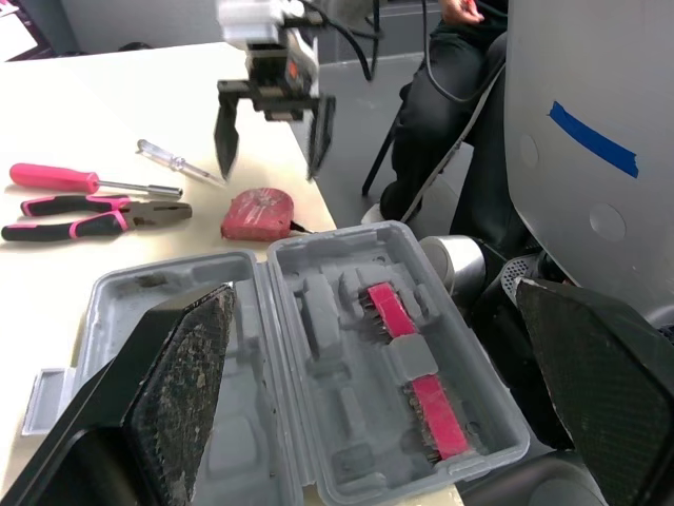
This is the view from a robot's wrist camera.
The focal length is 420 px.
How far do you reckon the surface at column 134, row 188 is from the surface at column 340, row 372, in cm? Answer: Looks like 27.1 cm.
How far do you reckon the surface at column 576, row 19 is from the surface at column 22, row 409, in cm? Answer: Looks like 34.7 cm.
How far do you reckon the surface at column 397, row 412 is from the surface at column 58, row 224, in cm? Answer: Looks like 32.4 cm.
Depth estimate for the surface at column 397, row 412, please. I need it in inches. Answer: Depth: 9.6 in.
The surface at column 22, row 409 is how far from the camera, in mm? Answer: Estimated at 236 mm.
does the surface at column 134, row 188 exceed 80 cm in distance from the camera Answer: No.
